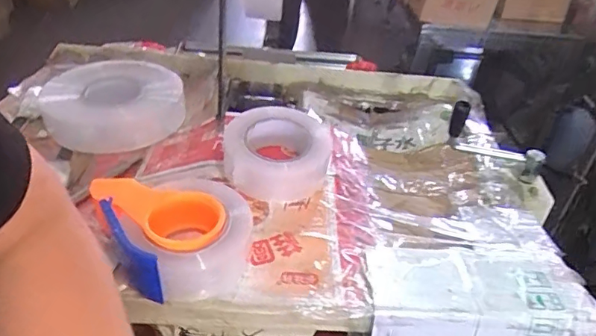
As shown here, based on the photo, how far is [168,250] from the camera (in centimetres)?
47.1

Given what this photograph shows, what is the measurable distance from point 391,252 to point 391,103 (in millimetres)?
362

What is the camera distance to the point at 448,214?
63.9 centimetres

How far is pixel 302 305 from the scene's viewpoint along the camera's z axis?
493 mm

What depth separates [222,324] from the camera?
1.661 feet

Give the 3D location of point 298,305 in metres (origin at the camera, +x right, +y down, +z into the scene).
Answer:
(0.001, 0.131, 0.494)

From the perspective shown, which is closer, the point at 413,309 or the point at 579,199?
the point at 413,309

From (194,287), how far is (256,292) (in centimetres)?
6.0

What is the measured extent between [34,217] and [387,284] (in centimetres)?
32.5

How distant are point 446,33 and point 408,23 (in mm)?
1054

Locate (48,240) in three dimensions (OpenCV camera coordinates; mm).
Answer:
(-168, 49, 357)

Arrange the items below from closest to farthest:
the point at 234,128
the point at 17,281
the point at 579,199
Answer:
the point at 17,281
the point at 234,128
the point at 579,199

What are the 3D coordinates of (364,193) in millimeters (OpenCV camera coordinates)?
(82, 31, 637)

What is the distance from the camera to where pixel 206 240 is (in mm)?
490

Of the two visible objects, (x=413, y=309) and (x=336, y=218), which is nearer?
(x=413, y=309)

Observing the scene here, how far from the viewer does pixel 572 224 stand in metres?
1.24

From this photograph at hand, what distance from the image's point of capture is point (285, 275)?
520 mm

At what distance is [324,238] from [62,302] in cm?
28.1

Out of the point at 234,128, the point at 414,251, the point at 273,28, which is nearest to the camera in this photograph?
the point at 414,251

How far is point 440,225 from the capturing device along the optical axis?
610mm

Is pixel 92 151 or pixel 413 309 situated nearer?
pixel 413 309

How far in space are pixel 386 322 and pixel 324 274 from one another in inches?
3.01

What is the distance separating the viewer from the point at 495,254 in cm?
56.5
